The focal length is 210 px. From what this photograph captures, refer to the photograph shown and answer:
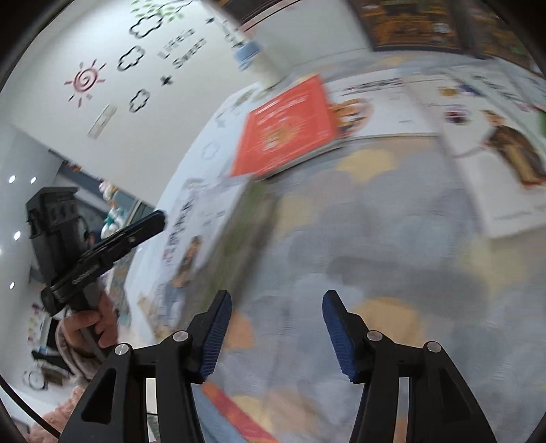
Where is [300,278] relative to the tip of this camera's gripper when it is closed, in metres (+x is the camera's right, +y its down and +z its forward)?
(0.021, -0.004, 0.046)

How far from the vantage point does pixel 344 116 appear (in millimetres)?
215

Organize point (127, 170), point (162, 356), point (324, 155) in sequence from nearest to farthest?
point (162, 356), point (324, 155), point (127, 170)

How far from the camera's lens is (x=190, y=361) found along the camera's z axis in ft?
0.220

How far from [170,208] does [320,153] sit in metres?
0.415

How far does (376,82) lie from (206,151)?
16.37 inches

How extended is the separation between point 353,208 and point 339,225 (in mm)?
20

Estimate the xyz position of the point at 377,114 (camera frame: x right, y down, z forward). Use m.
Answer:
(0.116, -0.144, 0.186)

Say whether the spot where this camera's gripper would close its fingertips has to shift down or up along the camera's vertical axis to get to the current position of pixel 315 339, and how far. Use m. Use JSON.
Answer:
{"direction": "down", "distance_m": 0.038}

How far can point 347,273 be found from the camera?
0.153 metres

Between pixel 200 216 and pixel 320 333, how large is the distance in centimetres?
18.6

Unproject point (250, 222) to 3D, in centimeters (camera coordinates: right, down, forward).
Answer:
(-2.5, -2.0, 22.0)

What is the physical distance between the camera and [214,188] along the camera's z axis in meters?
0.247

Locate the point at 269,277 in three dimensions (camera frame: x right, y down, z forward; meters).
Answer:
(-0.005, 0.034, 0.197)

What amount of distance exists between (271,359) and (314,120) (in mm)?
275

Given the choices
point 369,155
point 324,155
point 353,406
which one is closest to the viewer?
point 353,406

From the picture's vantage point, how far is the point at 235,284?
21.7cm

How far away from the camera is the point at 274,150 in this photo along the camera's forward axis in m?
0.262

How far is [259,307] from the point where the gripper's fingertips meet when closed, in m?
0.067

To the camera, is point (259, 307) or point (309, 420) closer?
point (309, 420)

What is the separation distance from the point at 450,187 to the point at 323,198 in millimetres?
119

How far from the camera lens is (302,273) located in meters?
0.177

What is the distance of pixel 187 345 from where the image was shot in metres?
0.072

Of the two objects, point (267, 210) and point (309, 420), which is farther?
point (267, 210)

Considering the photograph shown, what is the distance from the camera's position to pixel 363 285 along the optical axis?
0.141m

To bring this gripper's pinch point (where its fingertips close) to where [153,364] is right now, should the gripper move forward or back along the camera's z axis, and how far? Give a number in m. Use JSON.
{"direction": "back", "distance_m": 0.068}

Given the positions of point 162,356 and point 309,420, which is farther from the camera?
point 309,420
